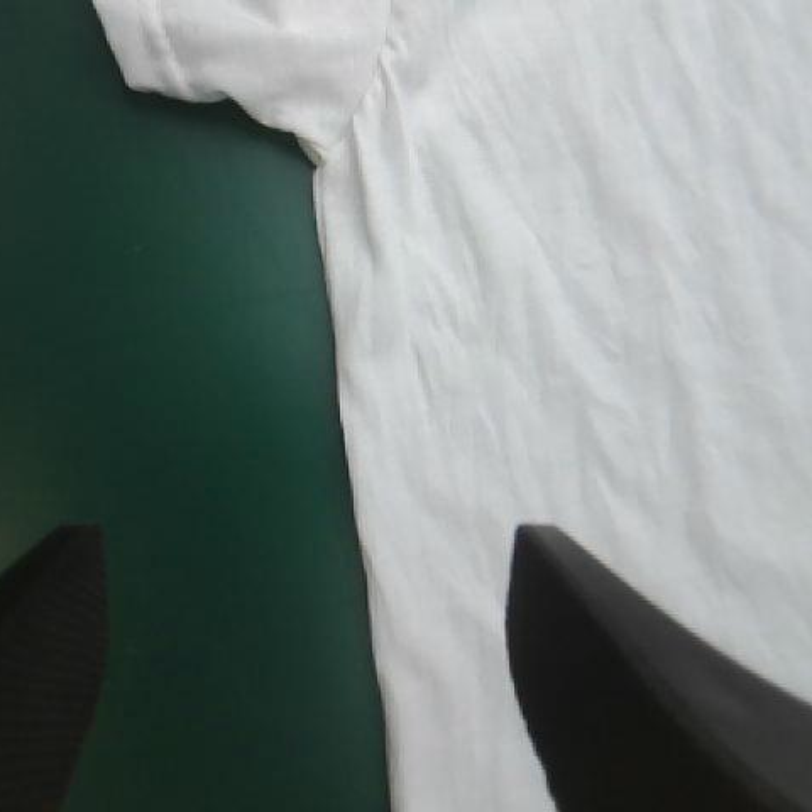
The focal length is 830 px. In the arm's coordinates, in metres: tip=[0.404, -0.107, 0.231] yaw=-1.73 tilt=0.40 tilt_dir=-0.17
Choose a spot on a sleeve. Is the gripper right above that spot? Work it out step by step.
Sleeve: at (246, 51)
Spot straight below the gripper: (309, 479)
Gap right in the picture ≈ -0.017 m
Gap up in the picture ≈ 0.137 m
Picture right, in the arm's axes = (cos(yaw), sin(yaw)) = (cos(-1.73), sin(-1.73)) = (-0.159, -0.987)
Picture up, in the arm's axes = (-sin(yaw), cos(yaw)) = (0.987, -0.159)
Move = gap right × picture right + gap up × picture up = -0.017 × (-0.159, -0.987) + 0.137 × (0.987, -0.159) = (0.138, -0.005) m
New position = tip + move = (0.404, -0.107) + (0.138, -0.005) = (0.542, -0.112) m
Length of the move = √(0.138² + (-0.005)²) = 0.138 m
Lined up (within 0.02 m)? 0.138 ≥ 0.02, so no
